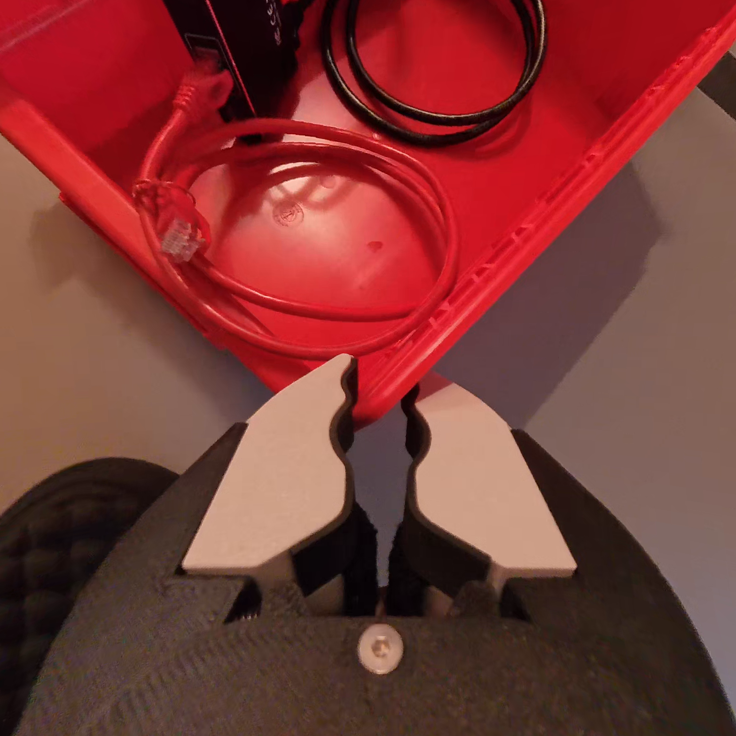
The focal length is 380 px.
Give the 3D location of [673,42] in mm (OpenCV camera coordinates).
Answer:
(161, -169, 202)

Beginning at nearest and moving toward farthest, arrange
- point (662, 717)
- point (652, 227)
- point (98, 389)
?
point (662, 717)
point (98, 389)
point (652, 227)

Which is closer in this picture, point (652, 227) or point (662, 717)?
point (662, 717)

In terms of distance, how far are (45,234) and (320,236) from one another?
0.441ft

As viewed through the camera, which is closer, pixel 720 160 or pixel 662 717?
pixel 662 717

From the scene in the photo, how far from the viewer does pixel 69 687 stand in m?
0.048

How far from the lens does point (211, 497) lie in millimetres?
75

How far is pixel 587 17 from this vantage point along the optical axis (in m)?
0.224

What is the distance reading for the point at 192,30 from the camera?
0.547ft

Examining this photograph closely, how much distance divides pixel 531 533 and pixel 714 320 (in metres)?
0.262

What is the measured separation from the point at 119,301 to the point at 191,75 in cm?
10.6

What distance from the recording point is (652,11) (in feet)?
0.665

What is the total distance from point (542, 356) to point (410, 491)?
171 mm

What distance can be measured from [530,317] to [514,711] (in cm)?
20.7

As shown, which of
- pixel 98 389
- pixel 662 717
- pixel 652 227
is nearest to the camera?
pixel 662 717

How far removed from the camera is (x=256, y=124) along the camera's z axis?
18.5cm

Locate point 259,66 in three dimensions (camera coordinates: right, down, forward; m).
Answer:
(-0.050, -0.140, 0.189)

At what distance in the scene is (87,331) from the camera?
0.623 feet

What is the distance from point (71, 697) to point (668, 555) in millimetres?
264

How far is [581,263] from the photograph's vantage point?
0.232m

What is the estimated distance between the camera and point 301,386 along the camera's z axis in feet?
0.361

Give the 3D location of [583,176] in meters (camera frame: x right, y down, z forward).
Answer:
(0.073, -0.063, 0.129)
